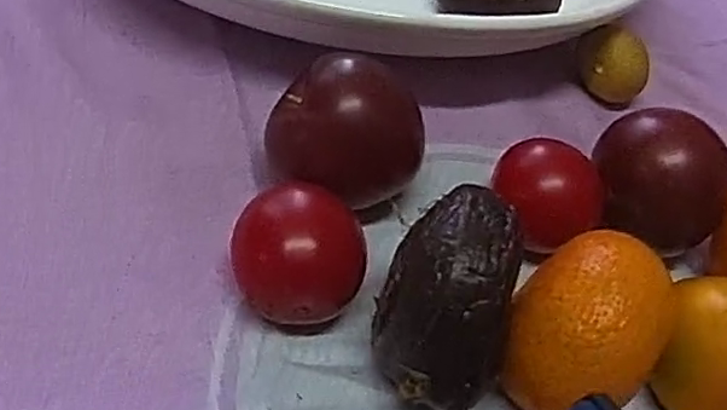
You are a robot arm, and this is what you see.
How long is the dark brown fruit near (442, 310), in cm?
Roughly 4.6cm.
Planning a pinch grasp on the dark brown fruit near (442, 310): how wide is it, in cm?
Looks like 2.6cm.
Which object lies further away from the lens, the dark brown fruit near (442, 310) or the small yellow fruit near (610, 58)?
The small yellow fruit sits farther back.
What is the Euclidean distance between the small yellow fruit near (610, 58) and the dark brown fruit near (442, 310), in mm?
Somewhere around 132mm.
